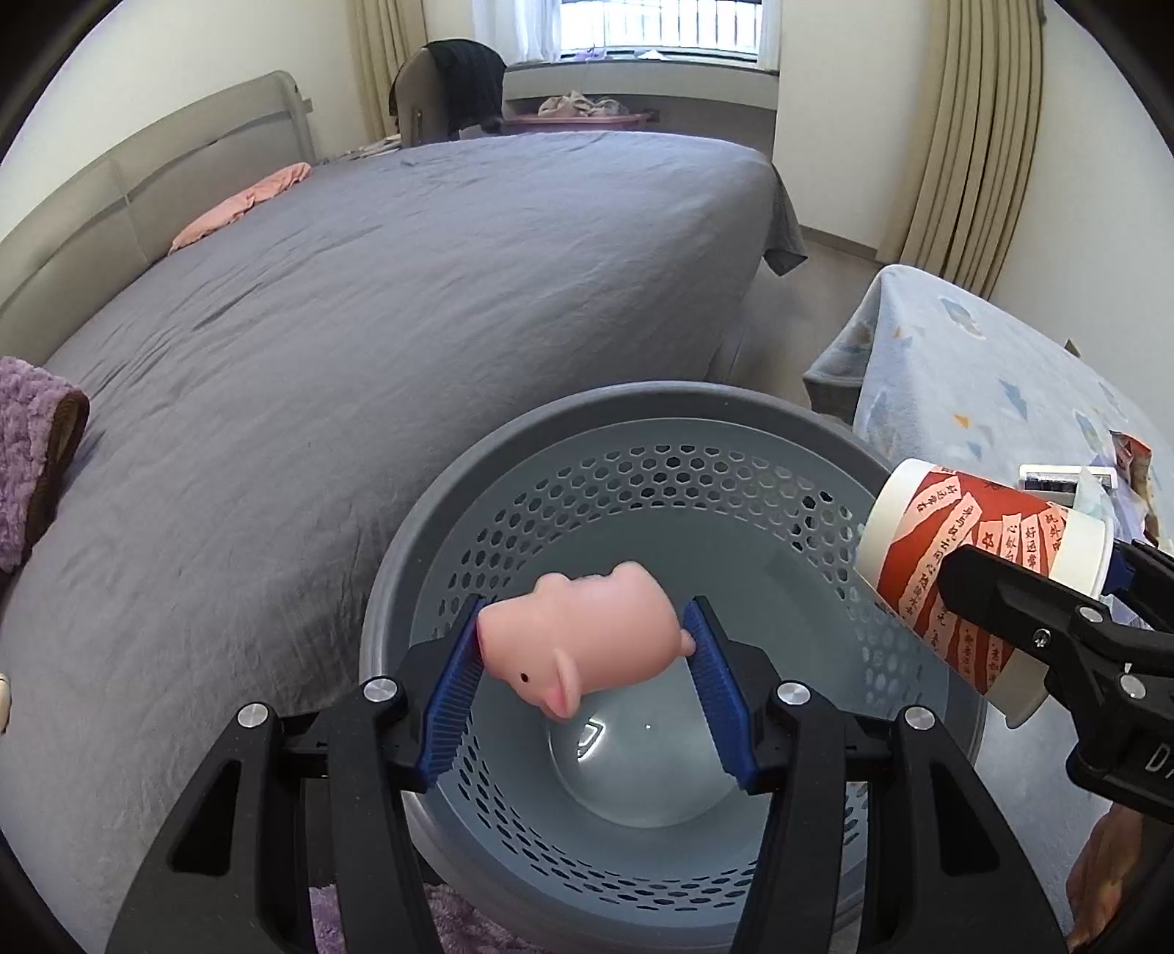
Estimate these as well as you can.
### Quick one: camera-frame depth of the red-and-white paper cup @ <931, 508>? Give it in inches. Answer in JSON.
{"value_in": 4.1}

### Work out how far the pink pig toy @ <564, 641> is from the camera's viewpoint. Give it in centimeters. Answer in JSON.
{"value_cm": 9.0}

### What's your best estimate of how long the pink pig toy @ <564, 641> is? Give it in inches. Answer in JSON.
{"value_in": 1.7}

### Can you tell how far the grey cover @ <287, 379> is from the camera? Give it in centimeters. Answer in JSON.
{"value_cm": 24.4}

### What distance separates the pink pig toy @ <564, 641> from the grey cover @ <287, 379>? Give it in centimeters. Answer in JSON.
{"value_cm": 27.1}

